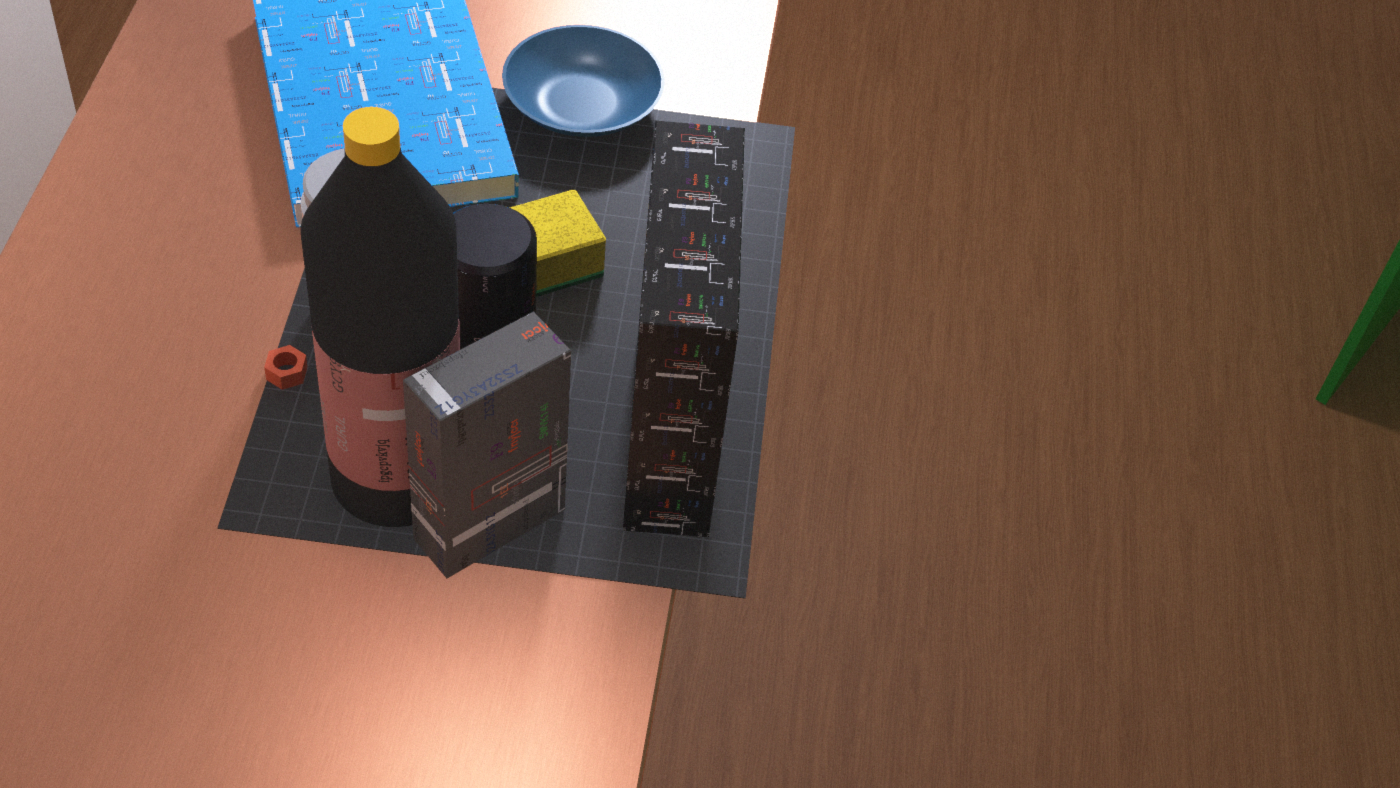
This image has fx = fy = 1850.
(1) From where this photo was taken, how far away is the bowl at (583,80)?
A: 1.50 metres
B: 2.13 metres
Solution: A
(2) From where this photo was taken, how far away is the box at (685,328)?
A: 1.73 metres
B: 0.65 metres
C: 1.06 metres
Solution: C
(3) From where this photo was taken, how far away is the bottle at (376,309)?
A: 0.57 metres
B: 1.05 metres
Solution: B
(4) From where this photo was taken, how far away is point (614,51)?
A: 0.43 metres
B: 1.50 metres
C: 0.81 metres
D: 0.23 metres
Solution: B
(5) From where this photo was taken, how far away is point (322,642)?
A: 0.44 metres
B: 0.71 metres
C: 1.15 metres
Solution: C
